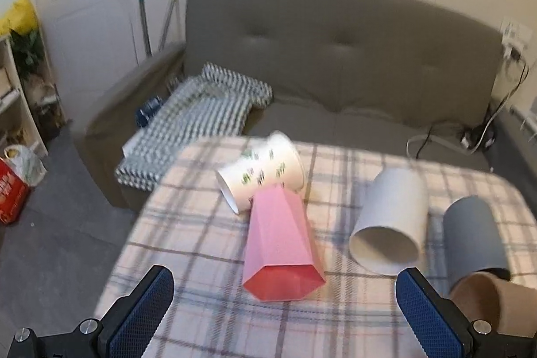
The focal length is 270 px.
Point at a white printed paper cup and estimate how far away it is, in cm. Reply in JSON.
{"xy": [261, 169], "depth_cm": 27.5}
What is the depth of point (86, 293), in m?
0.677
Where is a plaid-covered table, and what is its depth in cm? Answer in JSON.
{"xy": [275, 353], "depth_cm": 19.7}
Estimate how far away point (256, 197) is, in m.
0.260
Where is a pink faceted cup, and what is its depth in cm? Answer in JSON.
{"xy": [277, 243], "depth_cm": 20.9}
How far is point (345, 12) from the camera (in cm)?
71.2
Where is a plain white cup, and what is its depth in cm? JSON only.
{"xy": [392, 217], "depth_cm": 22.1}
